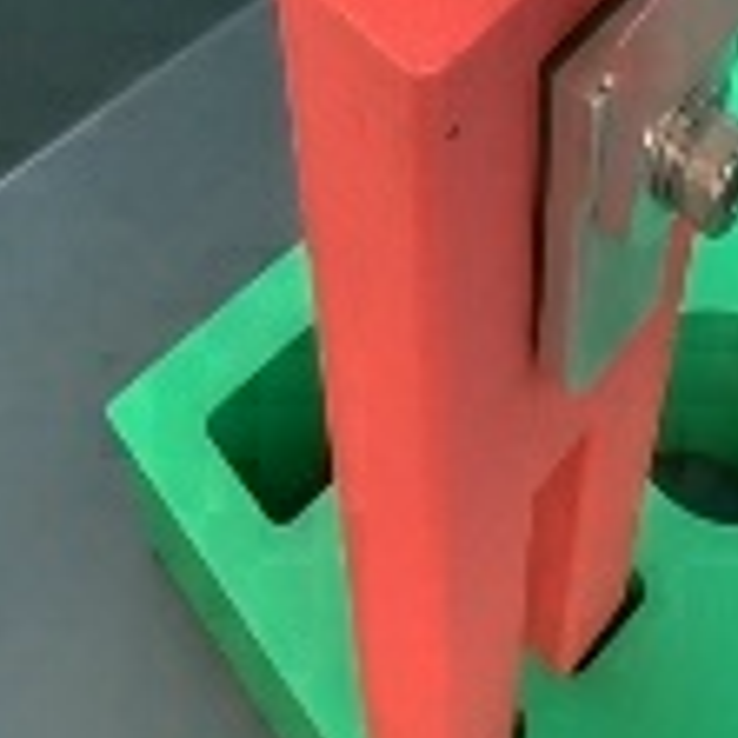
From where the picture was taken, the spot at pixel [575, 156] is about twelve centimetres away.
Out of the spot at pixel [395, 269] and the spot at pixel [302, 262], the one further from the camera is the spot at pixel [302, 262].
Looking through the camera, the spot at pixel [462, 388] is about thirteen centimetres away.
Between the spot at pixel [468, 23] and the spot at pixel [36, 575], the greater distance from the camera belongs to the spot at pixel [36, 575].
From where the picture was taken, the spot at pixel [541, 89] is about twelve centimetres away.
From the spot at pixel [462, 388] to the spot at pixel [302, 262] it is seventeen centimetres.
